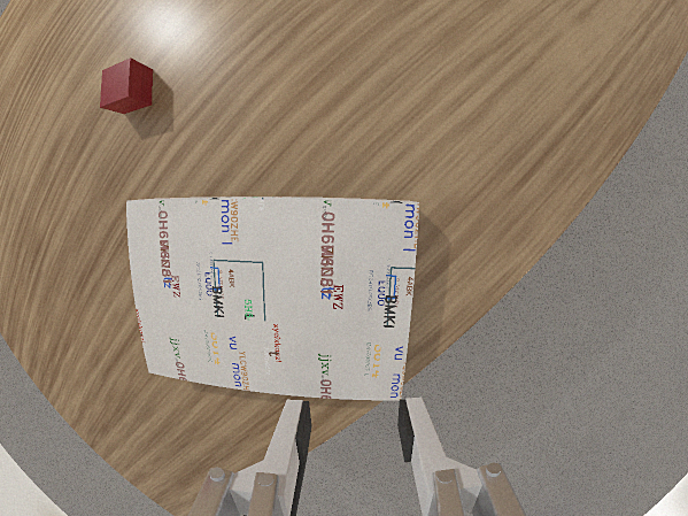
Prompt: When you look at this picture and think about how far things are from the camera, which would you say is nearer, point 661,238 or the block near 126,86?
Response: block near 126,86

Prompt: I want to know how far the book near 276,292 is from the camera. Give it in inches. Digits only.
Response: 7.3

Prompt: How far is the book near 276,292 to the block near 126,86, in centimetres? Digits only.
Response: 17.3

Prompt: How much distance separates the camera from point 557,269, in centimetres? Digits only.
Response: 106.3

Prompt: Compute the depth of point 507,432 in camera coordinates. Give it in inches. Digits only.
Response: 48.3

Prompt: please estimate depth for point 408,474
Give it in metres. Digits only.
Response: 1.292

